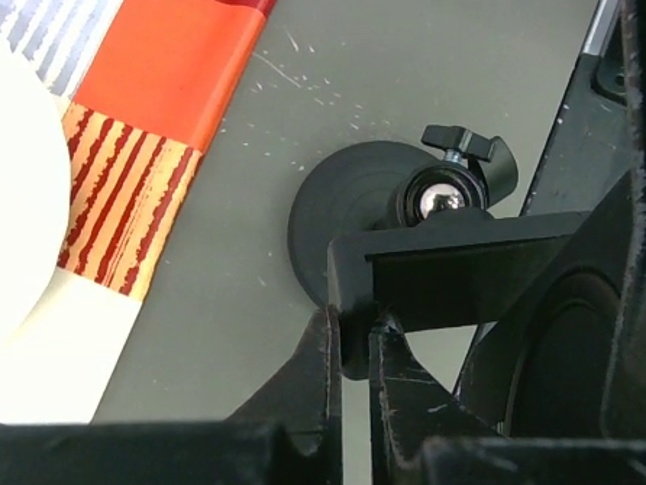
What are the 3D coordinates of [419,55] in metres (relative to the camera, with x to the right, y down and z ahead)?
(0.061, -0.117, 0.353)

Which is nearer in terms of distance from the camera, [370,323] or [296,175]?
[370,323]

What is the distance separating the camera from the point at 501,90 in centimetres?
35.1

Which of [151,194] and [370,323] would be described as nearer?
[370,323]

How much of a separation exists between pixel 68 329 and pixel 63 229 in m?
0.07

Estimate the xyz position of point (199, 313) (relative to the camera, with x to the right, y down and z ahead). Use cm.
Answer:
(-7.1, 4.1, 33.1)

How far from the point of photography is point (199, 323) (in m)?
0.33

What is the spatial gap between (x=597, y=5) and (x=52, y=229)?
35.5 centimetres

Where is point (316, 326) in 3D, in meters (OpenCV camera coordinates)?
(-0.001, 0.019, 0.127)

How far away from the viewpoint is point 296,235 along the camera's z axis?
329mm

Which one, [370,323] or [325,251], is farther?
[325,251]

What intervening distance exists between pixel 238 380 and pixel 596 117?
10.74 inches

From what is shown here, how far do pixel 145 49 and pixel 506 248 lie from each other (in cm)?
28.4

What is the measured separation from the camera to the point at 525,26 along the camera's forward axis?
35.6cm

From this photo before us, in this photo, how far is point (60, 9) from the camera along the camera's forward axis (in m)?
0.35

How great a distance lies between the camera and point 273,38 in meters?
0.35

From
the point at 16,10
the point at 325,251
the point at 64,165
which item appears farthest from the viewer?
the point at 16,10

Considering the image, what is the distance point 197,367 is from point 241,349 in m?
0.03

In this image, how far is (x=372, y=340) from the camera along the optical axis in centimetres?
12.0

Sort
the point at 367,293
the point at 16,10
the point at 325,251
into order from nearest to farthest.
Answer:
the point at 367,293 < the point at 325,251 < the point at 16,10

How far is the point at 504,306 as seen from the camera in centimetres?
15.2

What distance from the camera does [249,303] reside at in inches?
13.09
